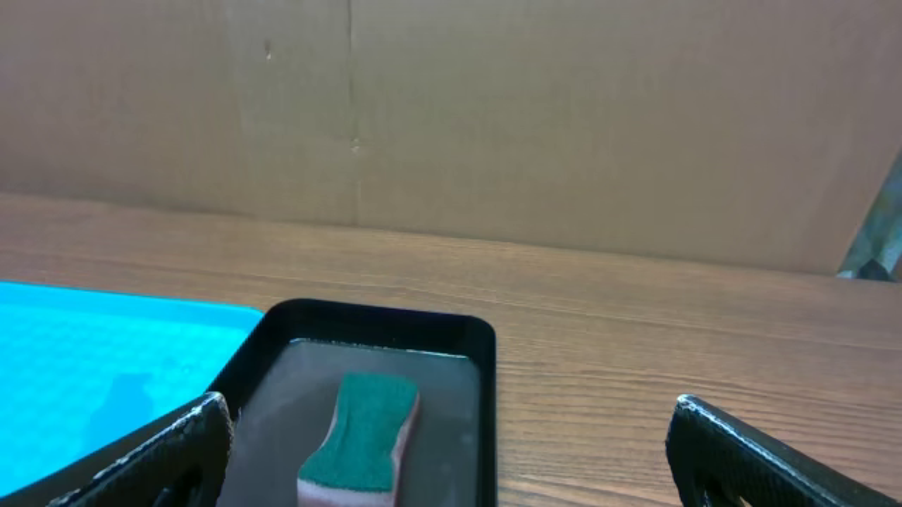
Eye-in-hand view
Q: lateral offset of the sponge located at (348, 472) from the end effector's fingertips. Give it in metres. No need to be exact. From here, 0.06 metres left.
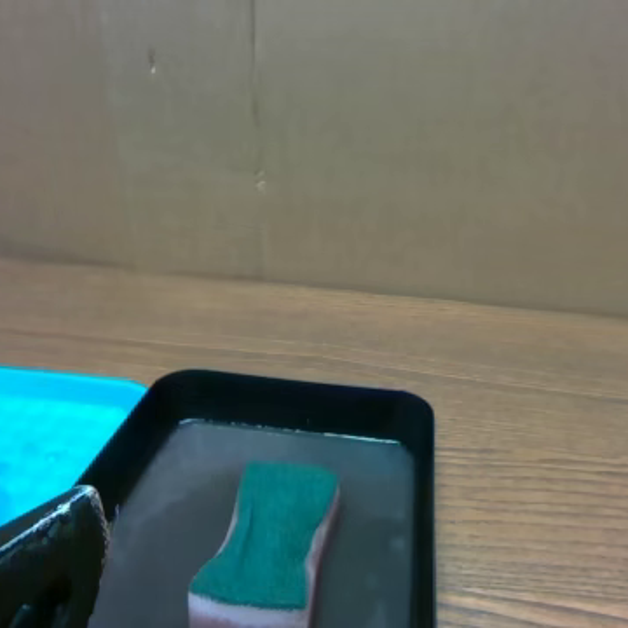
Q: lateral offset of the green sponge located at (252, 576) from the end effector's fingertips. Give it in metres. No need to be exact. From here, 0.06 metres left.
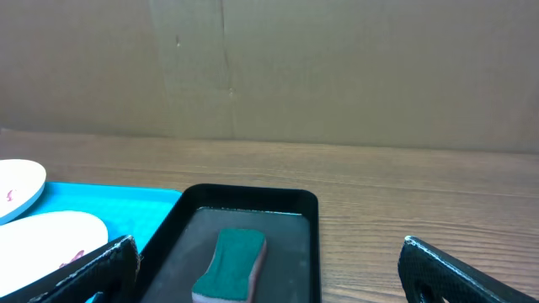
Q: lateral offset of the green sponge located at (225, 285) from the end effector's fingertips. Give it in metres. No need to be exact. From here, 0.04 metres left.
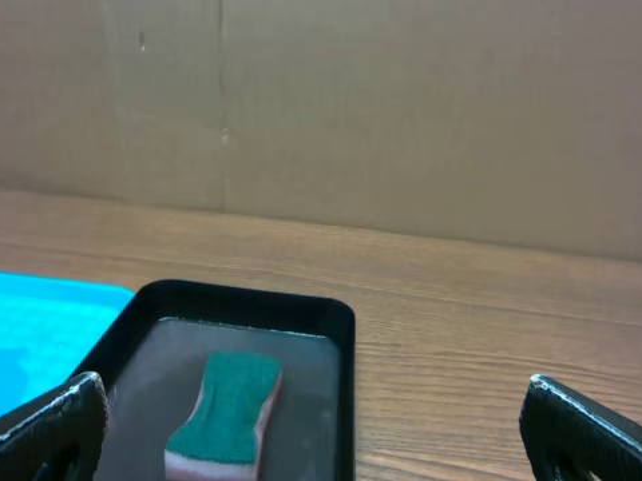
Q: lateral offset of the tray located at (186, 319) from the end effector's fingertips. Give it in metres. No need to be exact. From here, 0.12 metres left.
